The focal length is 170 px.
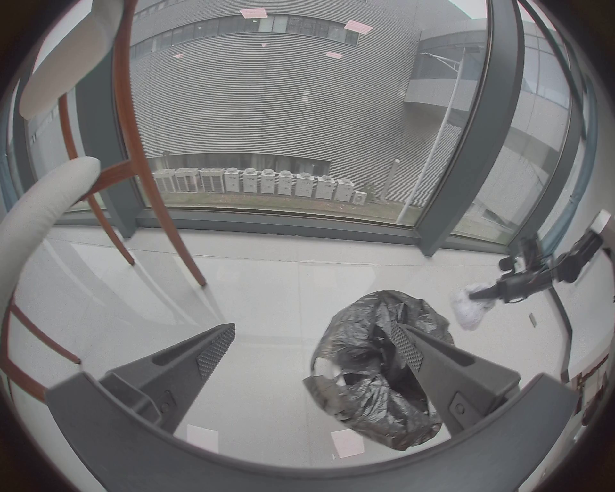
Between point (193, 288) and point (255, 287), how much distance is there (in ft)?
0.633

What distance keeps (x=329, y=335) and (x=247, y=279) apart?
355 millimetres

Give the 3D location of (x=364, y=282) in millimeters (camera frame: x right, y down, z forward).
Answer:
(202, 127, 562)

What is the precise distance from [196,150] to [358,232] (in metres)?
0.699

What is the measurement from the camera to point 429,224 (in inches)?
27.28

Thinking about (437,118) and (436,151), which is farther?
(436,151)

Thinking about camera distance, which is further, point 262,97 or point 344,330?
point 262,97

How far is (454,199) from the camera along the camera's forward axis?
21.92 inches

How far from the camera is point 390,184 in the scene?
0.614m

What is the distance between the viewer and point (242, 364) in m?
0.328

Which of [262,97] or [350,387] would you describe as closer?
[350,387]

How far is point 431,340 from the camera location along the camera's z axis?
61 mm

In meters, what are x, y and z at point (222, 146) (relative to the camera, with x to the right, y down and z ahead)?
(-0.282, -0.335, 0.470)

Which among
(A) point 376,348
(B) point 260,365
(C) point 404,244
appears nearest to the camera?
(A) point 376,348

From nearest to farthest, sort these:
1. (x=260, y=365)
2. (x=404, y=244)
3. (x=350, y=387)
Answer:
1. (x=350, y=387)
2. (x=260, y=365)
3. (x=404, y=244)

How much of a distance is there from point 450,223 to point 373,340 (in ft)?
2.257

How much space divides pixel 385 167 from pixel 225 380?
0.824m

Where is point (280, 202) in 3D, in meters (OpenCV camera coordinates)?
(-0.108, -0.179, 0.652)

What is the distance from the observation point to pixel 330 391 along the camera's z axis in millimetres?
166

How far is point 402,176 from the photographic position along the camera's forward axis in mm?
591

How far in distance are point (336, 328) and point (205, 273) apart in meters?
0.454

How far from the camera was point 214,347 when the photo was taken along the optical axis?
0.241 feet

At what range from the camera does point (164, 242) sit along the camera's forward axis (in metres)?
0.528
